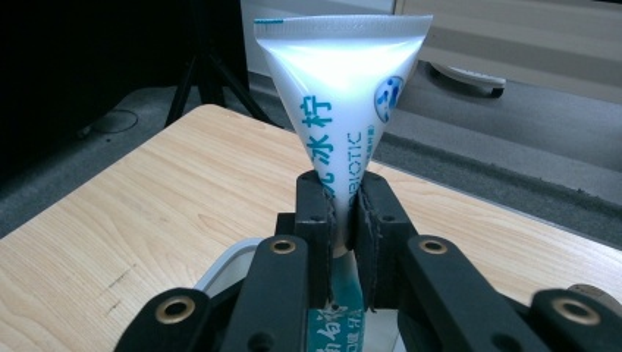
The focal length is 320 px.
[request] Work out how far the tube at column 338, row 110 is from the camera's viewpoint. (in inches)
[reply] About 3.2 in from the camera.
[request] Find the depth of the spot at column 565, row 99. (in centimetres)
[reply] That's 162.8 cm.
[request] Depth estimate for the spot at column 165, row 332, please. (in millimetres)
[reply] Somewhere near 51 mm.
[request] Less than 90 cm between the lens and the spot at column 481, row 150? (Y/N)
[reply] N
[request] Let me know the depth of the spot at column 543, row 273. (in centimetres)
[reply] That's 31.2 cm.
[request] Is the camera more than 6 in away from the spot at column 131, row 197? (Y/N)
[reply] Y
